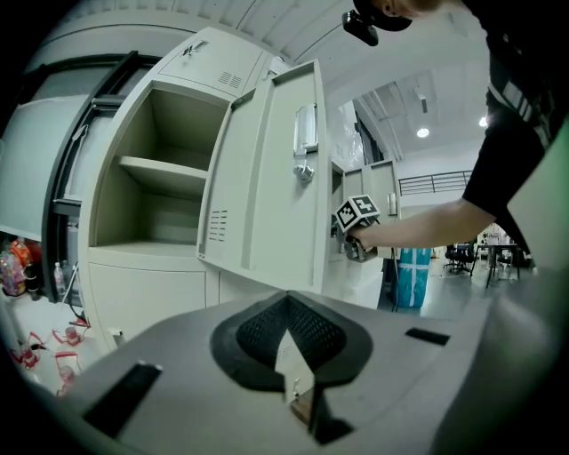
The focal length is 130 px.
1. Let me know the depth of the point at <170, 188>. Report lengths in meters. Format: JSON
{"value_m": 0.390}
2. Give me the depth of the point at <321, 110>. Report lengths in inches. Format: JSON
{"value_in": 5.6}
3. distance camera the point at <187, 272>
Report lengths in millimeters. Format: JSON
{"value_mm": 231}
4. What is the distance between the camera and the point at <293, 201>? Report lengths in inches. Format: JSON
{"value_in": 6.5}
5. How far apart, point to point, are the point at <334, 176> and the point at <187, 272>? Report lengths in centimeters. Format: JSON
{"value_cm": 79.8}
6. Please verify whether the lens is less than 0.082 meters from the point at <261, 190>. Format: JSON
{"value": false}
